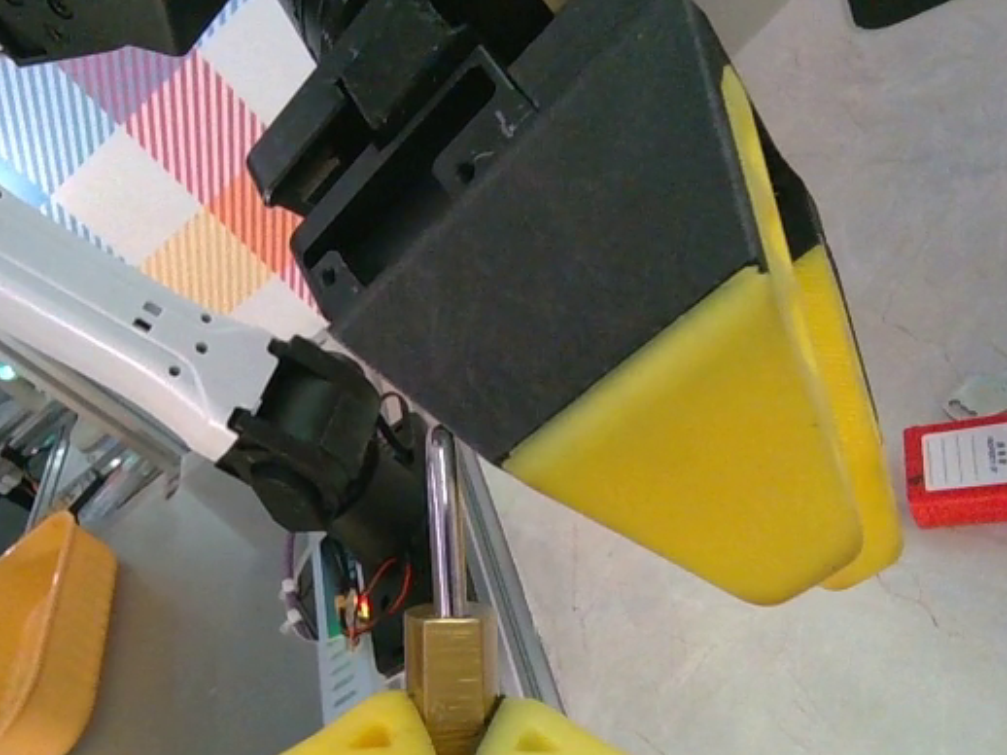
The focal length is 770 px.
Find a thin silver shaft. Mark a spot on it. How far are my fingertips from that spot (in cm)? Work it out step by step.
Where the fingertips would meet: at (454, 746), depth ≈ 9.3 cm
Thin silver shaft: at (444, 460), depth ≈ 9.6 cm
Forward = object depth − fingertip depth = 9.6 − 9.3 = 0.3 cm
Right of the fingertips ≈ -0.1 cm
Down from the fingertips ≈ -3.5 cm
Total distance = √(forward² + right² + down²) = √(0.3² + (-0.1)² + (-3.5)²) = 3.5 cm
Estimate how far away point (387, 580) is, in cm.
47.3
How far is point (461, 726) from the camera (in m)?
0.08
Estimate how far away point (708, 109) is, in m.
0.08
